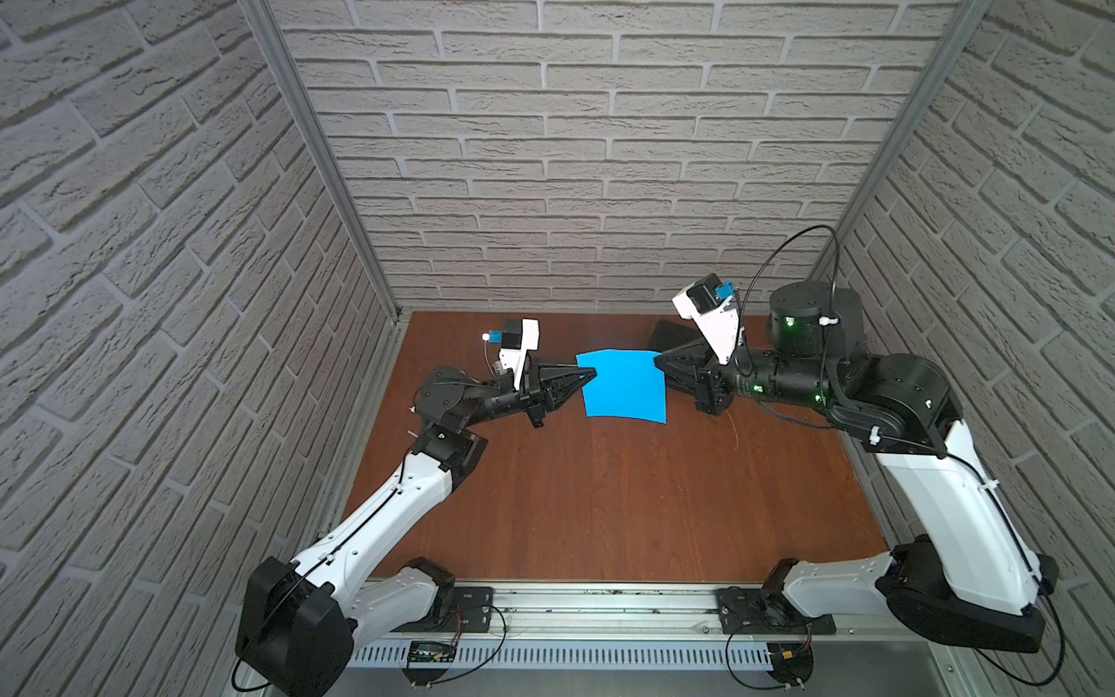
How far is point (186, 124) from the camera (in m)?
0.585
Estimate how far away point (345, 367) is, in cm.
102.3
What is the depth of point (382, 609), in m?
0.527
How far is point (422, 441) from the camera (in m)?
0.564
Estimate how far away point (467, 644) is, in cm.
72.5
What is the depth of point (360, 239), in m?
1.047
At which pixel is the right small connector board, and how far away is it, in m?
(791, 661), 0.706 m
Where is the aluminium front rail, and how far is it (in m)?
(524, 611), 0.771 m
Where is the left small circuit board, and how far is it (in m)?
(432, 651), 0.738 m
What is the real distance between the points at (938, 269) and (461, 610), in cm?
106.6
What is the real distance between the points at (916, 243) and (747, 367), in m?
0.665
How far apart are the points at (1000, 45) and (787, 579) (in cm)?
90.8
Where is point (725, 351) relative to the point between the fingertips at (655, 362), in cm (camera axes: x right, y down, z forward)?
6.1, -1.5, -8.2
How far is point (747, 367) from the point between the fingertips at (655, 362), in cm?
13.0
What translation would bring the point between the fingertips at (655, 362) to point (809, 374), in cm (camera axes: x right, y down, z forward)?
12.0, 0.8, -14.5
